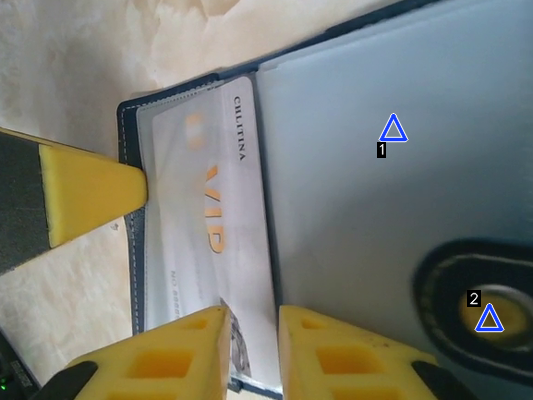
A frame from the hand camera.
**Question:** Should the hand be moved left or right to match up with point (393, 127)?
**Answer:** Right

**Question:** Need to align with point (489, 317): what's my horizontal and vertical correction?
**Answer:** Right by 4.7 cm, up by 1.7 cm

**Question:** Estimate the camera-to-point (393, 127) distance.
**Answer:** About 8.2 cm

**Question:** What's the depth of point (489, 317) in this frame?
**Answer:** About 7.2 cm

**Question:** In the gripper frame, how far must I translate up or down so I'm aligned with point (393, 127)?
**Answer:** Up by 4.9 cm

